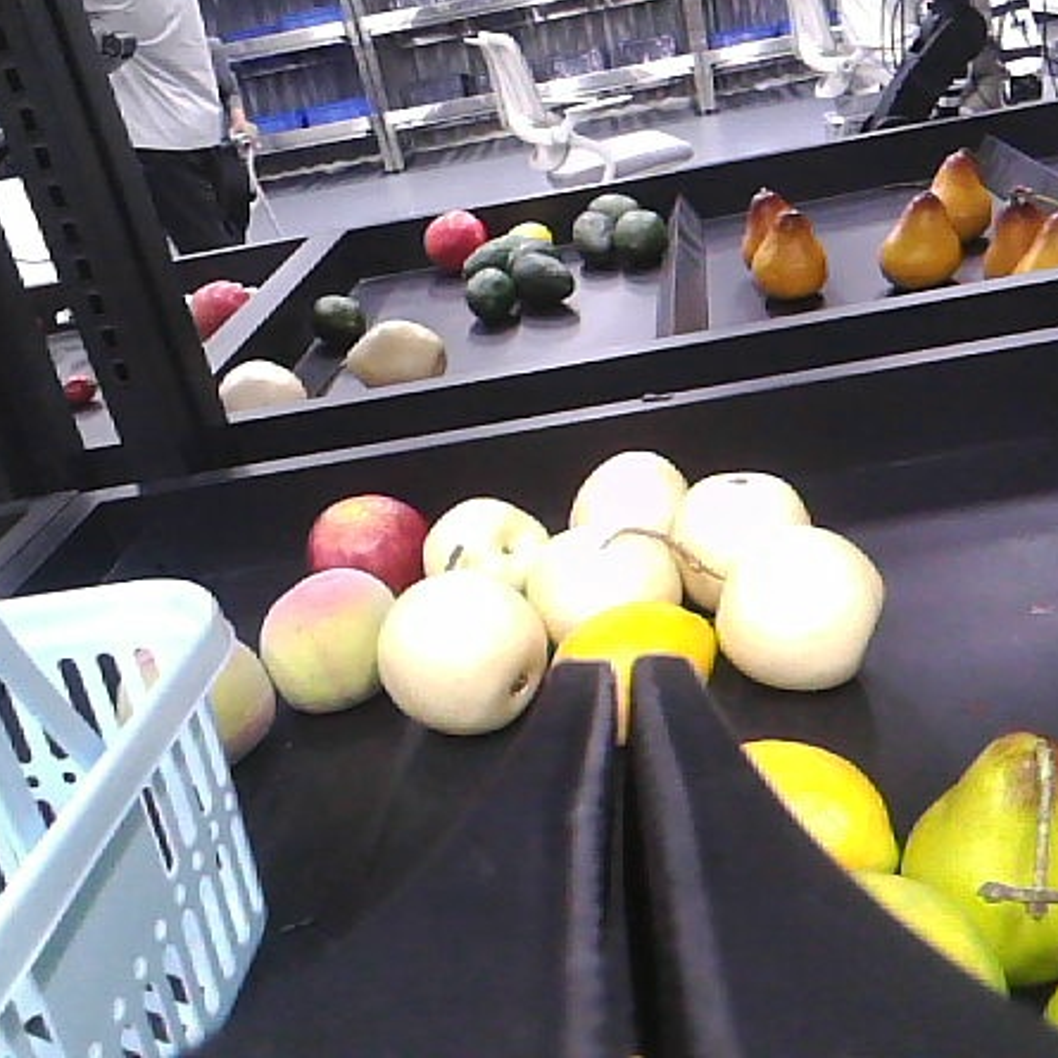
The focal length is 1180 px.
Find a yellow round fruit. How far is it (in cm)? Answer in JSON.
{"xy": [833, 797], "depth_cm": 43.8}
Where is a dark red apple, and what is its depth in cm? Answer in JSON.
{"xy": [457, 231], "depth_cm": 149.4}
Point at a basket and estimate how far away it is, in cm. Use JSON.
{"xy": [60, 902], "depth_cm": 33.2}
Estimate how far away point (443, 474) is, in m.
0.817
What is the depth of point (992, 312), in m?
0.881
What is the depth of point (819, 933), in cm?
7.1
